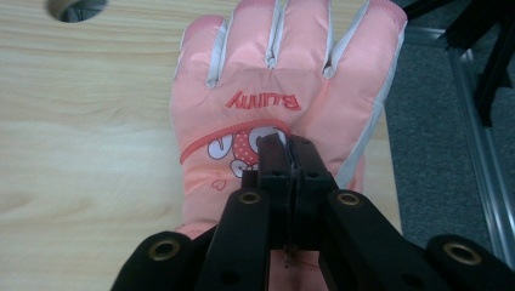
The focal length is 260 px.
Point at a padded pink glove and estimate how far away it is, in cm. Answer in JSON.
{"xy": [267, 81], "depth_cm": 13.4}
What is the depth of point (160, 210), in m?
0.158
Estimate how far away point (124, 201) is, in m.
0.159
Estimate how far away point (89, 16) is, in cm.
21.6
